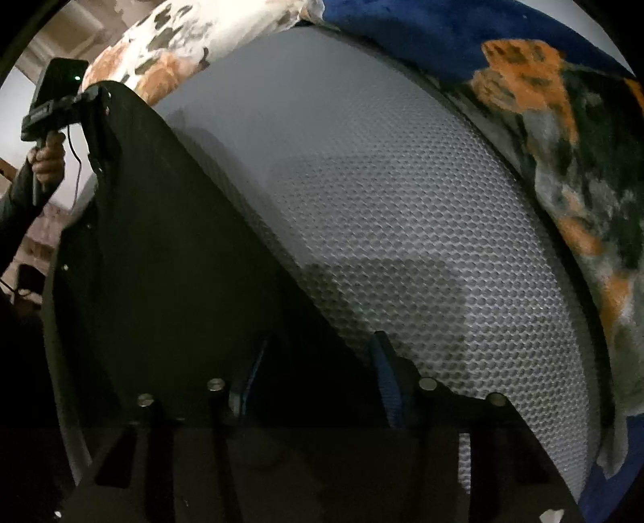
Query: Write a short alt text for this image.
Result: A gripper's dark jaws in front of a grey textured mesh surface and colourful patterned fabric.
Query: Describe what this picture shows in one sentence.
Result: A wide-angle view from a gripper shows a grey item with a honeycomb-like mesh texture and a dark panel beside it, with patterned fabric behind and a hand holding a black device at the left.
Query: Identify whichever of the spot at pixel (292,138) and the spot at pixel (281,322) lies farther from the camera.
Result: The spot at pixel (292,138).
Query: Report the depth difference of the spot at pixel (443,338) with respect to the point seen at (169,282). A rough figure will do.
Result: -45 millimetres.
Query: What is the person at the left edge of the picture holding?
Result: A black handheld device
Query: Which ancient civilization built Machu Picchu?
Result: The Inca
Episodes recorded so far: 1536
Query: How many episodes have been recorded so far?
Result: 1536 episodes
